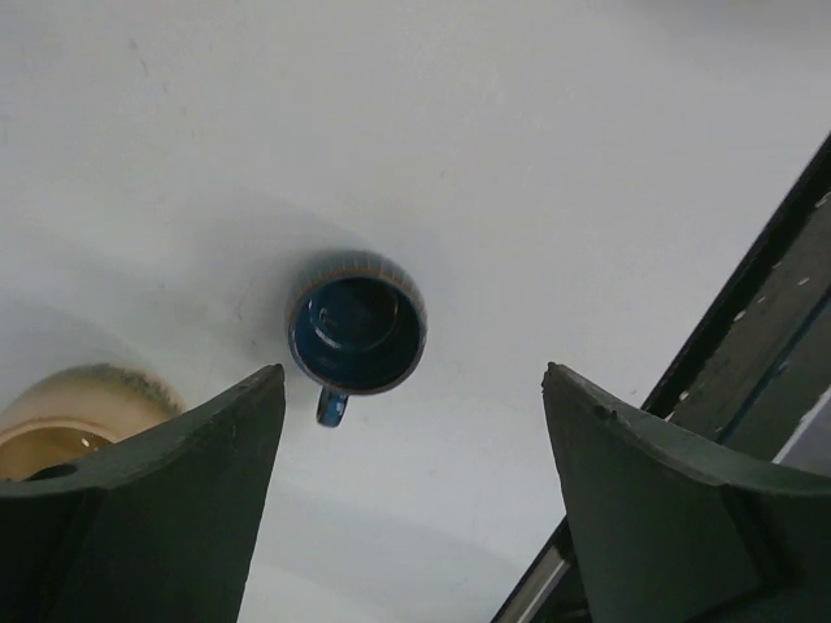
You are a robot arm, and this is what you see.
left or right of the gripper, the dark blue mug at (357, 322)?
Left.
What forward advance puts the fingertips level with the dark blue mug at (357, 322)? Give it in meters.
About 0.133 m.
